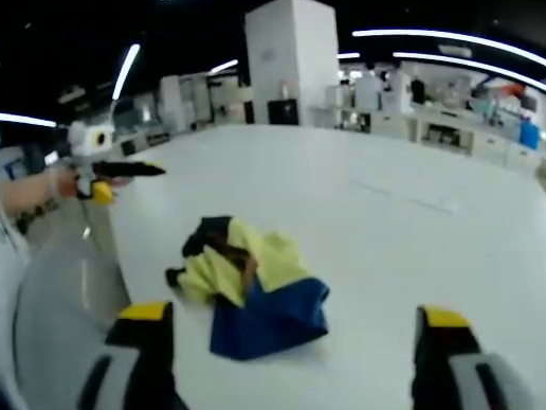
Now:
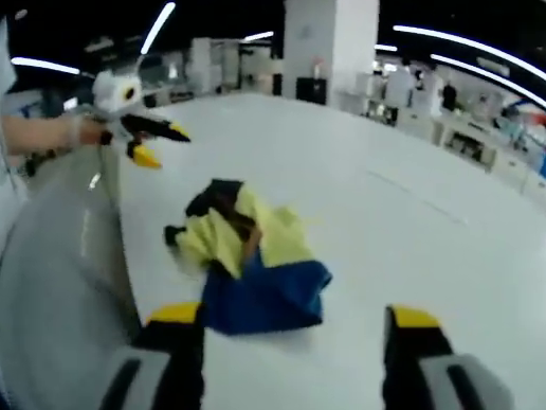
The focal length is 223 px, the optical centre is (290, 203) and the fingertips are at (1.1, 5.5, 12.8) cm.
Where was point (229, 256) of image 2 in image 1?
[230, 288]
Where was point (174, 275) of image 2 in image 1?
[181, 315]
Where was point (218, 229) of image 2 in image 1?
[215, 264]
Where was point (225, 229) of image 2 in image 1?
[222, 263]
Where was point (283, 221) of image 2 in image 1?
[275, 247]
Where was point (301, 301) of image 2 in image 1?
[303, 317]
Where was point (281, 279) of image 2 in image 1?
[282, 300]
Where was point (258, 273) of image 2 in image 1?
[260, 299]
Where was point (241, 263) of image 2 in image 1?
[243, 292]
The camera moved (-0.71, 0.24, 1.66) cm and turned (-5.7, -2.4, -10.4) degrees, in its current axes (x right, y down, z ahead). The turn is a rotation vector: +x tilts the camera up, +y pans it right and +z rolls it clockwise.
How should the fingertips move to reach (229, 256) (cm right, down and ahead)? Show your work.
In image 1: (230, 288)
Lens distortion: small
Without the rotation = (230, 288) rotated by (5.7, 2.4, 10.4) degrees = (230, 252)
Parallax in y = 252 - 256 = -4 px, too small to triangulate
Depth ~ 25.4 cm
Right of the camera ~ -7.3 cm
Down from the camera ~ 6.4 cm
Offset = (right, down, depth) - fingertips = (-7.3, 6.4, 25.4) - (1.1, 5.5, 12.8) = (-8.4, 0.9, 12.6) cm
Between the fingers? no
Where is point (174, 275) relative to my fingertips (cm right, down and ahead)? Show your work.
In image 1: (181, 315)
Lens distortion: too large to triangulate
Depth ~ 26.1 cm
Right of the camera ~ -15.8 cm
Down from the camera ~ 9.8 cm
Offset = (right, down, depth) - fingertips = (-15.8, 9.8, 26.1) - (1.1, 5.5, 12.8) = (-16.9, 4.3, 13.3) cm
Between the fingers? no
